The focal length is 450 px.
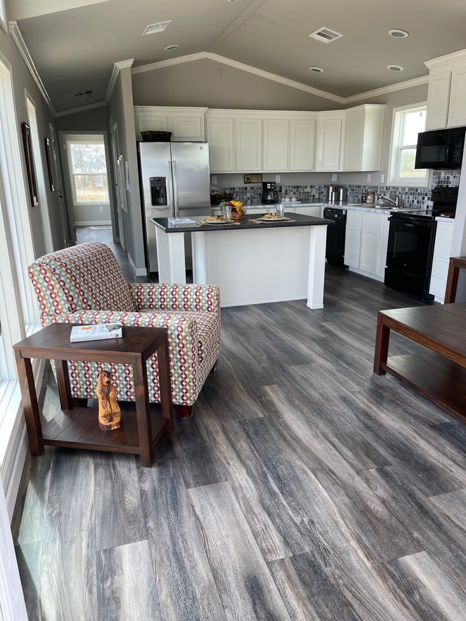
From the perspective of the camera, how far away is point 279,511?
185 cm

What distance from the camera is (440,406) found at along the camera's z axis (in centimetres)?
255

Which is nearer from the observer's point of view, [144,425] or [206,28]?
[144,425]

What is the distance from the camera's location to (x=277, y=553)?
1.65 meters

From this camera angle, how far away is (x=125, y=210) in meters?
7.30

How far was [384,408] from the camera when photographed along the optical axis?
2.68 m

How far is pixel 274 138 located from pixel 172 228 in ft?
12.3

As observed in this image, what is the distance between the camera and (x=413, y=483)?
2012 millimetres

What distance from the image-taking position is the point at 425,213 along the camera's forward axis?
520cm

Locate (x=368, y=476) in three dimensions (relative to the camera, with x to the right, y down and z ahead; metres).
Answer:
(0.62, 0.76, 2.06)

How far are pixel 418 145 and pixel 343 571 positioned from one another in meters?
4.91

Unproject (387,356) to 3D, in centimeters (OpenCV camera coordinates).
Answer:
(105, 32, 309)

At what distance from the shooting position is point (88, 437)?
7.13ft

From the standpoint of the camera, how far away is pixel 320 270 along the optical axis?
461cm

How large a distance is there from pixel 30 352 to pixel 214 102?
19.5 feet

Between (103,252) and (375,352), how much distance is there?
1.92 metres

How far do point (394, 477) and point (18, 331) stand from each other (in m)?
2.20

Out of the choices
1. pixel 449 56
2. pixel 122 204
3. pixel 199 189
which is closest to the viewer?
pixel 449 56

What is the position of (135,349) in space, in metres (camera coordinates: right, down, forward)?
(-0.42, 0.16, 1.92)

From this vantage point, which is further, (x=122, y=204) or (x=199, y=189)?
(x=122, y=204)

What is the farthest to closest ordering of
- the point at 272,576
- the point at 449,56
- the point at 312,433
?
the point at 449,56, the point at 312,433, the point at 272,576

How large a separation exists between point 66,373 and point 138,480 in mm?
761

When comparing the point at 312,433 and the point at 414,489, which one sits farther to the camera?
the point at 312,433
